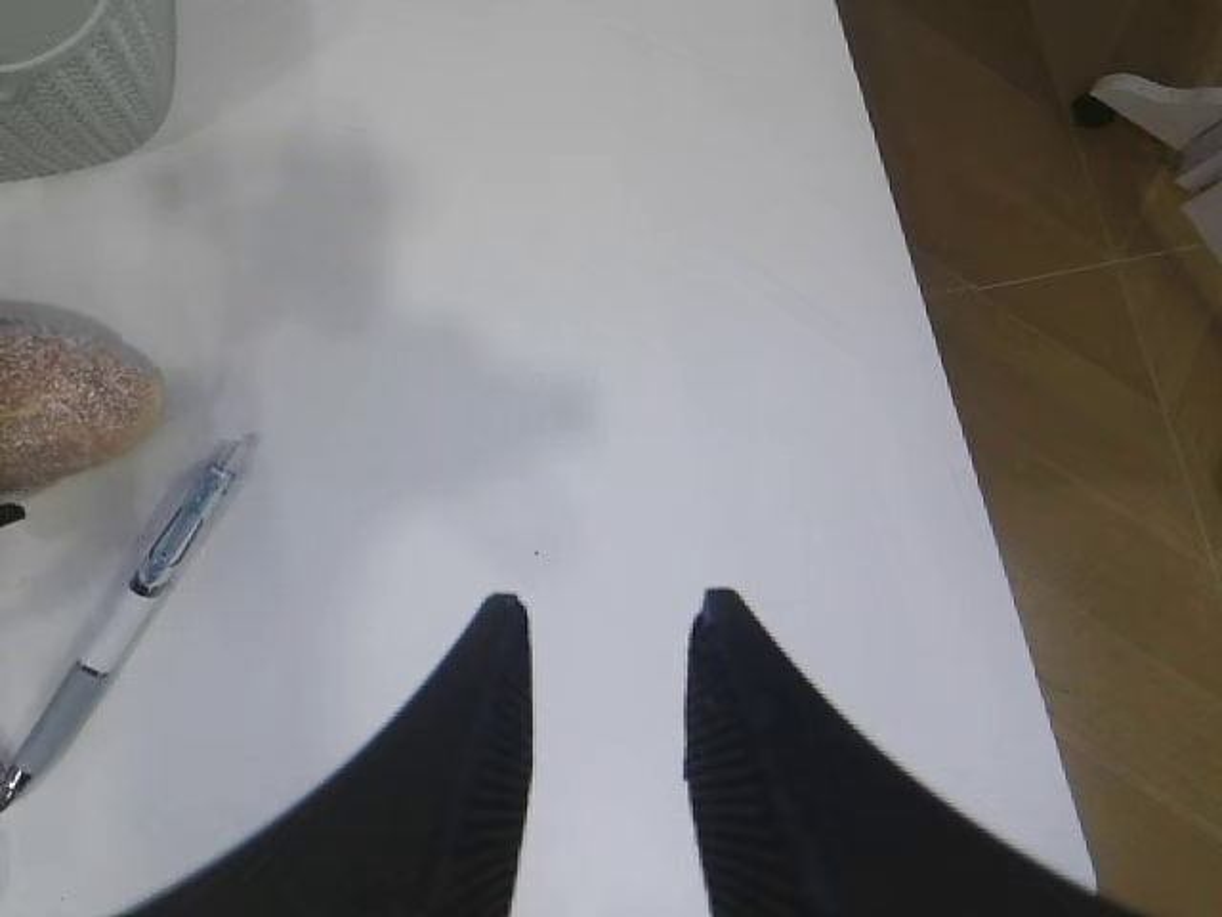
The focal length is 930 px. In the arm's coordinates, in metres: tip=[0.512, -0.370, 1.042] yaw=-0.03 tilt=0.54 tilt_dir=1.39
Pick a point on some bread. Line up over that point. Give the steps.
Bread: pixel (83, 396)
Where the gripper would land: (535, 552)
Gap right in the image ≈ -0.156 m
Gap up in the image ≈ 0.055 m
Image right, in the arm's axes = (cos(yaw), sin(yaw)) = (cos(-0.03), sin(-0.03)) = (1.000, -0.030)
Image up, in the arm's axes = (-sin(yaw), cos(yaw)) = (0.030, 1.000)
Move = gap right × image right + gap up × image up = -0.156 × (1.000, -0.030) + 0.055 × (0.030, 1.000) = (-0.154, 0.060) m
New position = tip + move = (0.512, -0.370) + (-0.154, 0.060) = (0.358, -0.310) m
Length of the move = √((-0.154)² + 0.060²) = 0.165 m
Lined up before the move (within 0.02 m)? 0.165 ≥ 0.02, so no
